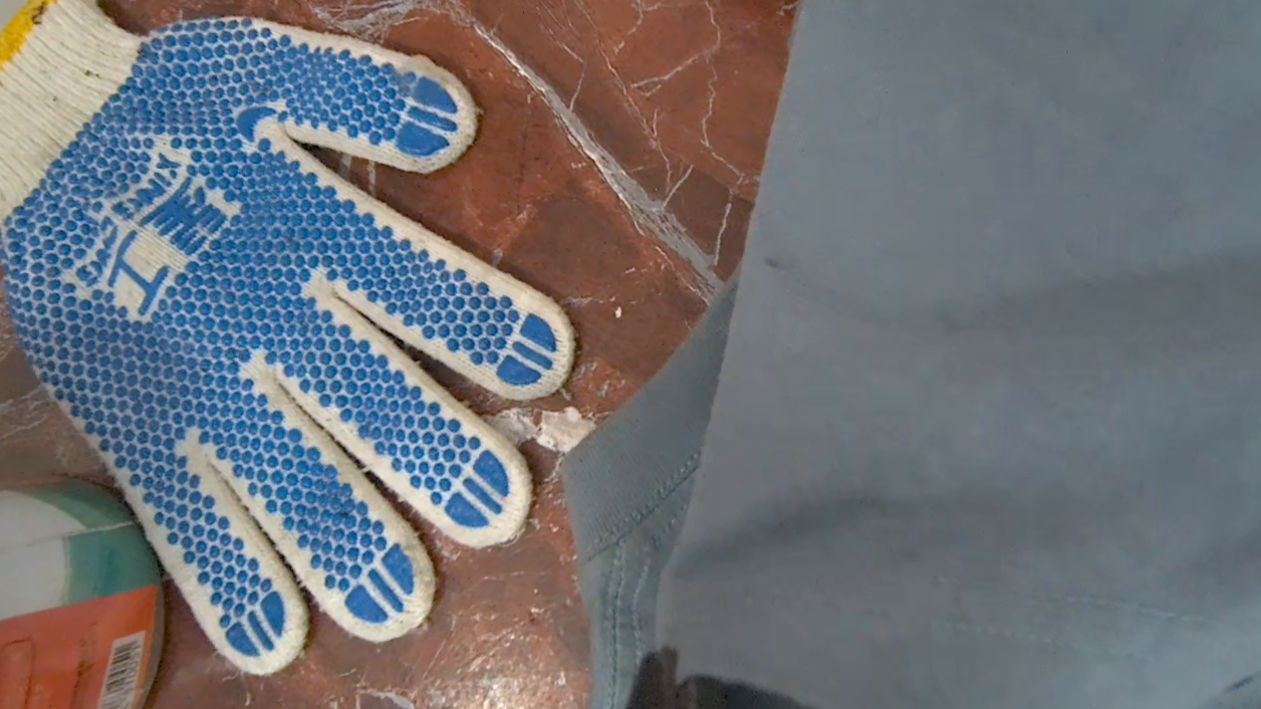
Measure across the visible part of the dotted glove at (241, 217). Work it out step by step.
True size ≈ 18.9 cm
Endpoints: (114, 22), (450, 537)
Size in pixels = √((450 - 114)² + (537 - 22)²) = 615 px
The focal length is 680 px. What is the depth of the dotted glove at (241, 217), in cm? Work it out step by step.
Distance from the camera = focal length · true size / size in pixels = 680 · 18.9 / 615 = 20.9 cm
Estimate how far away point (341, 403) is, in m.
0.190
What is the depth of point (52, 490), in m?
0.185
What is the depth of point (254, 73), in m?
0.210
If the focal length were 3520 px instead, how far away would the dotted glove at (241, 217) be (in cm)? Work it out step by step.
Distance from the camera = focal length · true size / size in pixels = 3520 · 18.9 / 615 = 108.2 cm
